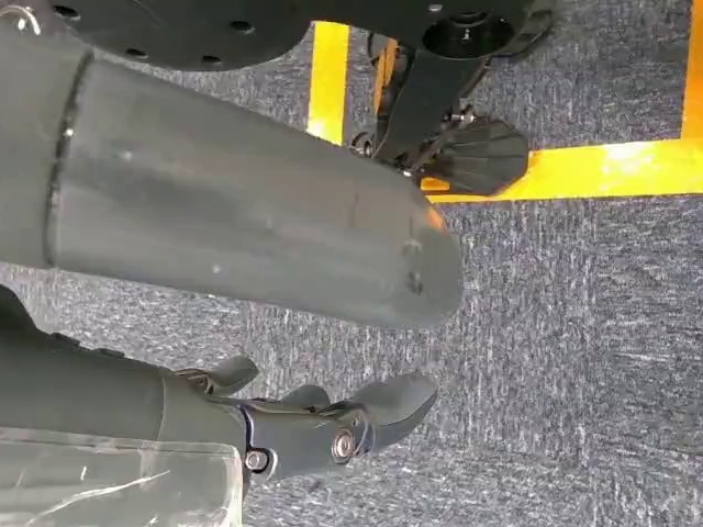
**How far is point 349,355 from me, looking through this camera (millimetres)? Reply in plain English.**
Point 349,355 sits 666 millimetres from the camera.

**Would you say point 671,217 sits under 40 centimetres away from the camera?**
No.

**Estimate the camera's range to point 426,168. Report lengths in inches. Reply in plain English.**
In camera coordinates, point 426,168 has a depth of 24.6 inches.

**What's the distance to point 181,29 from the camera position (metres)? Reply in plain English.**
In this image, the depth of point 181,29 is roughly 0.169 metres.

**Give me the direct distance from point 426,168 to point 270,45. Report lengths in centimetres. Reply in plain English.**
Straight-line distance, point 426,168 to point 270,45: 45.8 centimetres.

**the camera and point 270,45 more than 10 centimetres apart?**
Yes.

